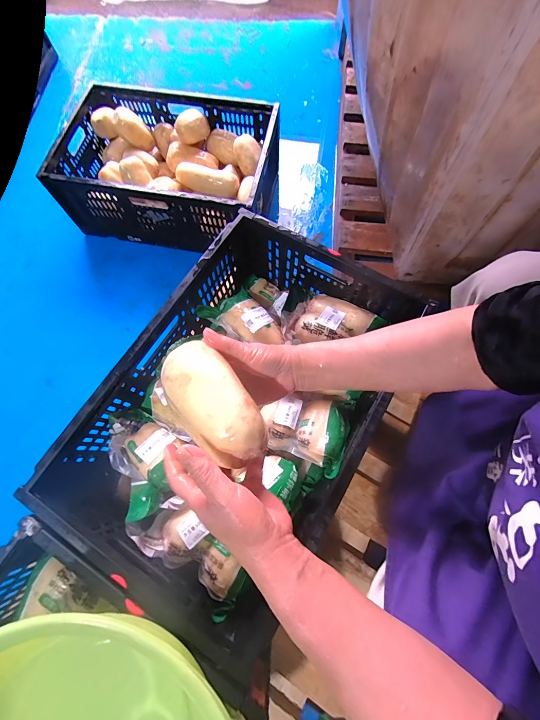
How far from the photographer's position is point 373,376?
1.143 ft

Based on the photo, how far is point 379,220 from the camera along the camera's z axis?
3.024 feet

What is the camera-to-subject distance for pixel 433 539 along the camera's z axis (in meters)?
0.358

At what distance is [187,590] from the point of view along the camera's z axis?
1.459 ft

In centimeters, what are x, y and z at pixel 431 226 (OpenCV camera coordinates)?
(34.3, -28.4, 63.9)

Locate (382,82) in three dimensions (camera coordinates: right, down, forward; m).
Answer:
(0.230, -0.568, 0.616)

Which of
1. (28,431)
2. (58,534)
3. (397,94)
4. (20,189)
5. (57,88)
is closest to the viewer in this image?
(58,534)

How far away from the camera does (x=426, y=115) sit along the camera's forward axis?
538mm

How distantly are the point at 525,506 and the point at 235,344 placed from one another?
0.945 ft

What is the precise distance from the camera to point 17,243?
44.60 inches

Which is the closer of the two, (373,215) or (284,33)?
(373,215)

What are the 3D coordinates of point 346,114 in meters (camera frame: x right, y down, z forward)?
(0.283, -0.903, 1.107)

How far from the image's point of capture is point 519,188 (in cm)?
53.5

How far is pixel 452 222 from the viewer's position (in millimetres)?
623

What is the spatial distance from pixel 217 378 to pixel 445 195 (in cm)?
58.1

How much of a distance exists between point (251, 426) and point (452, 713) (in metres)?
0.243

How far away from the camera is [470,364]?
310mm

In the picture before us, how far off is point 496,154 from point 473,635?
661mm

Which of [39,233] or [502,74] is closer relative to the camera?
[502,74]

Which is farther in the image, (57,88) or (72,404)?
(57,88)

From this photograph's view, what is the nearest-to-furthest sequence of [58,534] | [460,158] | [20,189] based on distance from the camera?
[58,534], [460,158], [20,189]

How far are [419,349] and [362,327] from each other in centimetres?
26.7

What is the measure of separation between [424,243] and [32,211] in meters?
1.394
